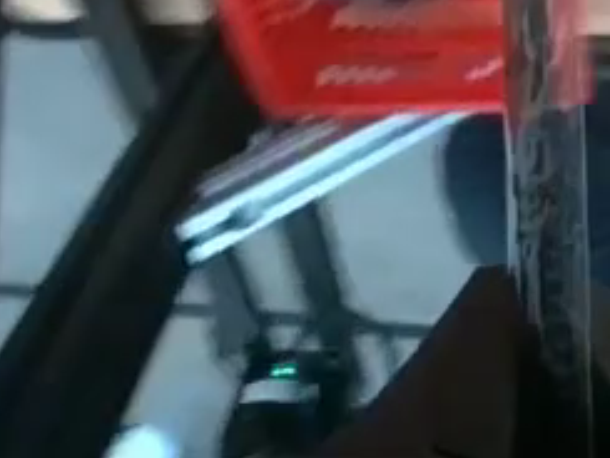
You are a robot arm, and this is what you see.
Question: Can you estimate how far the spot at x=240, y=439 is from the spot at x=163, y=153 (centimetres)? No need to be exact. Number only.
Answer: 25

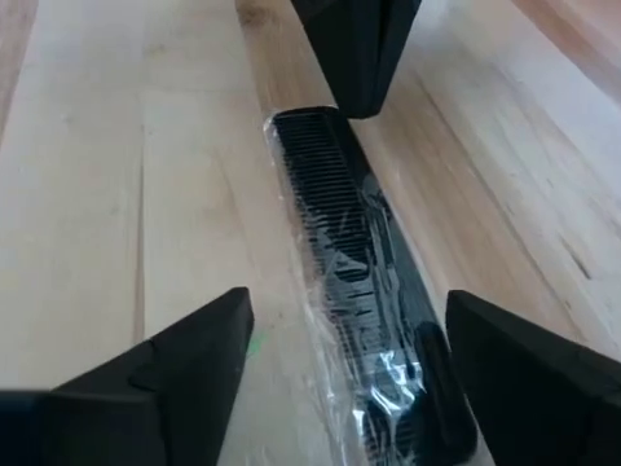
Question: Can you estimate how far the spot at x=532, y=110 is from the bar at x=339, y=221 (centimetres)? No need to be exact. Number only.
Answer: 12

